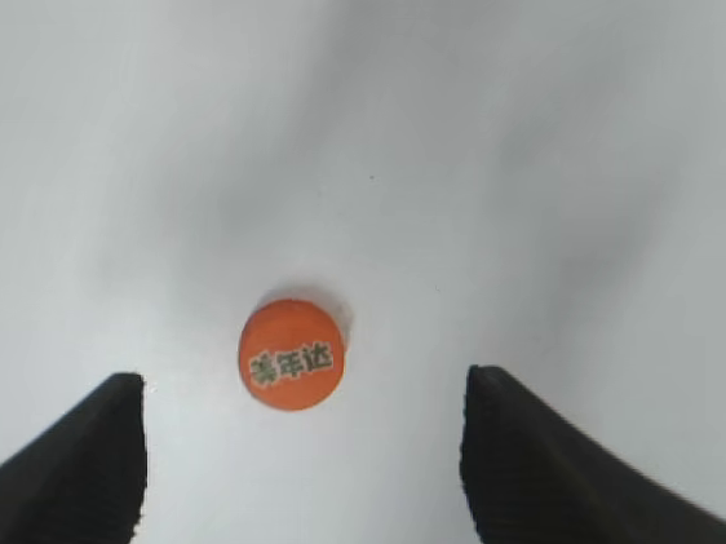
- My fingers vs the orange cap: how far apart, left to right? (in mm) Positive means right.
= -4
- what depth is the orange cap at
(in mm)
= 157
